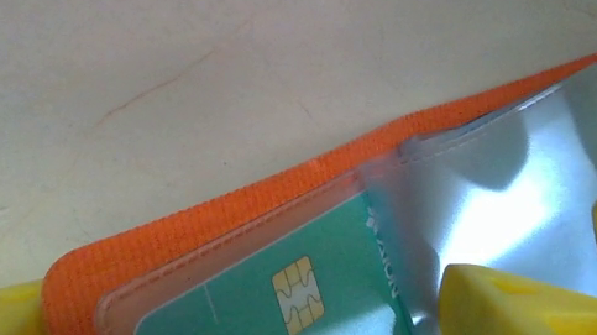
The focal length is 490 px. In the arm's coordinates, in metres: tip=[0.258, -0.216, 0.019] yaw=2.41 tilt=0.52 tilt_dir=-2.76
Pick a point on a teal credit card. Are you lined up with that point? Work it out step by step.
Teal credit card: at (292, 326)
Where the gripper would land: (263, 290)
Error right in the image: about 0.003 m
Error up in the image: about -0.003 m
Image right, in the arm's axes = (cos(yaw), sin(yaw)) = (cos(2.41), sin(2.41)) = (-0.744, 0.668)
Image up, in the arm's axes = (-sin(yaw), cos(yaw)) = (-0.668, -0.744)
Move = error right * image right + error up * image up = 0.003 * (-0.744, 0.668) + (-0.003) * (-0.668, -0.744) = (0.000, 0.004) m
New position = tip + move = (0.258, -0.216) + (0.000, 0.004) = (0.258, -0.212) m
Distance to move = sqrt(0.000^2 + 0.004^2) = 0.004 m
Lined up (within 0.02 m)? 0.004 < 0.02, so yes
